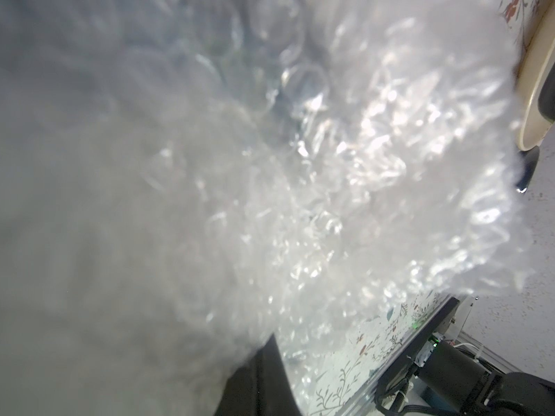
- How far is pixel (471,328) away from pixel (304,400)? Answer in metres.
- About 0.675 m.
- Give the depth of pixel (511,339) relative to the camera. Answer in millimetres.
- About 571 mm.
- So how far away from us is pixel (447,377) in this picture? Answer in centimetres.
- That's 31.8 cm.
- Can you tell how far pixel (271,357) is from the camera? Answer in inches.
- 2.9 in from the camera.
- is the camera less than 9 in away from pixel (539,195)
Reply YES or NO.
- NO
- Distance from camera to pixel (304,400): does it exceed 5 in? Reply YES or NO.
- YES
